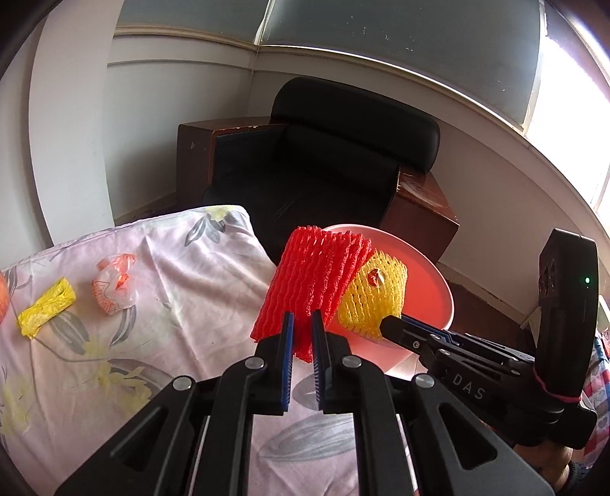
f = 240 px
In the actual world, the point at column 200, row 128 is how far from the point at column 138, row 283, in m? 0.595 metres
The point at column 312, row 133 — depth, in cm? 96.3 centimetres
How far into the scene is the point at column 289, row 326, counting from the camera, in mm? 107 millimetres
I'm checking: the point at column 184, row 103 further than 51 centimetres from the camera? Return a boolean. true
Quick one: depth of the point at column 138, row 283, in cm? 23.1 centimetres
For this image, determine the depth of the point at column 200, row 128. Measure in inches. 23.9 inches
